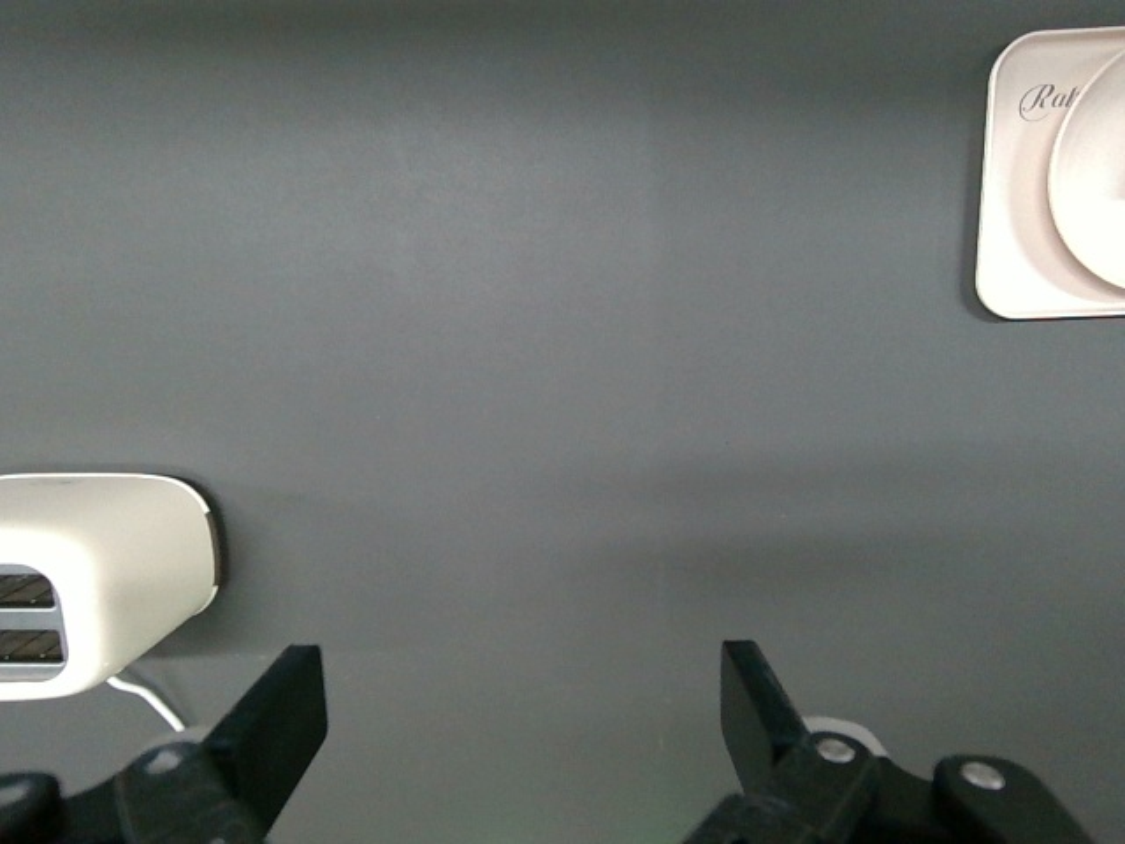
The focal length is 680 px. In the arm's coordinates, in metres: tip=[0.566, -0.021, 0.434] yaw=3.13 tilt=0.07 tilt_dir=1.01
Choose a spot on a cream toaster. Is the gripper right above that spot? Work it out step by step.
Cream toaster: at (106, 561)
Going straight down, the gripper lands at: (575, 426)
Error right in the image ≈ -0.328 m
Error up in the image ≈ -0.069 m
Image right, in the arm's axes = (cos(yaw), sin(yaw)) = (cos(3.13), sin(3.13)) = (-1.000, 0.012)
Image up, in the arm's axes = (-sin(yaw), cos(yaw)) = (-0.012, -1.000)
Move = error right * image right + error up * image up = -0.328 * (-1.000, 0.012) + (-0.069) * (-0.012, -1.000) = (0.329, 0.065) m
Target = tip + move = (0.566, -0.021) + (0.329, 0.065) = (0.895, 0.044) m
Distance to move = sqrt(0.329^2 + 0.065^2) = 0.335 m
Lined up (within 0.02 m)? 0.335 >= 0.02, so no
